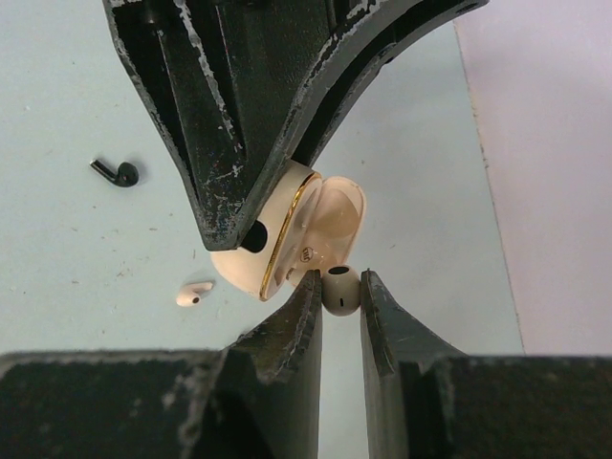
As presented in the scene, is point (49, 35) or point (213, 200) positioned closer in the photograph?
point (213, 200)

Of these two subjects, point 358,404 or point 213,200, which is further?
point 358,404

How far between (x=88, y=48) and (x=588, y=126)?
55.2 cm

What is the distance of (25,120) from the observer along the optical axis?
282 millimetres

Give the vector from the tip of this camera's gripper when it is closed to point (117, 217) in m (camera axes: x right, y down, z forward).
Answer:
(-0.149, -0.026, 0.161)

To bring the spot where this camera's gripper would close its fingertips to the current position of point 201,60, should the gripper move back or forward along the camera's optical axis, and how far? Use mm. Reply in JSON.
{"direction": "back", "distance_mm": 34}

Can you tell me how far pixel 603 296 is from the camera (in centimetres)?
54.4

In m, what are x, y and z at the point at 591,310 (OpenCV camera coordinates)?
(0.419, 0.119, 0.563)

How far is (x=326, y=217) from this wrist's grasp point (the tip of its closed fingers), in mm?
25

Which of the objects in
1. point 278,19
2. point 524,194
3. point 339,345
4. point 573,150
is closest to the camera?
point 278,19

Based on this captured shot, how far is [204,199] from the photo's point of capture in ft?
0.463

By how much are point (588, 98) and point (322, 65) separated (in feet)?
1.760

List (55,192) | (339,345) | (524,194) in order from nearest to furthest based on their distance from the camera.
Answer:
1. (55,192)
2. (339,345)
3. (524,194)

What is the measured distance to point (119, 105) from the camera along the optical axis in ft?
1.031

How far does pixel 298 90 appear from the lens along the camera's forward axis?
0.359ft

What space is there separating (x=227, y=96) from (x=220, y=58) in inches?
0.40

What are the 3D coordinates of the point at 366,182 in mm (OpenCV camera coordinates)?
(69, -53, 457)

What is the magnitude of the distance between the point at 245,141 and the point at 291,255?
1.88 inches

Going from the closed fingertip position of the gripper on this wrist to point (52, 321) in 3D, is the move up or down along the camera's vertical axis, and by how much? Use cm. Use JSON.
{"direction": "down", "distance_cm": 4.3}

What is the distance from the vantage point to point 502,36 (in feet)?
1.776

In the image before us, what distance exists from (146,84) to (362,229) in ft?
1.135

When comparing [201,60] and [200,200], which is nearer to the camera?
[201,60]

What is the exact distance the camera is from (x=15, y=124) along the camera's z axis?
279 millimetres

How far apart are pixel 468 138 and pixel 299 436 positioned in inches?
23.13

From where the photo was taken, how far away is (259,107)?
122 mm

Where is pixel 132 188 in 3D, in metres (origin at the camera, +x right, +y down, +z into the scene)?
(-0.128, -0.030, 0.317)

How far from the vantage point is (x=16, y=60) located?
28.1cm
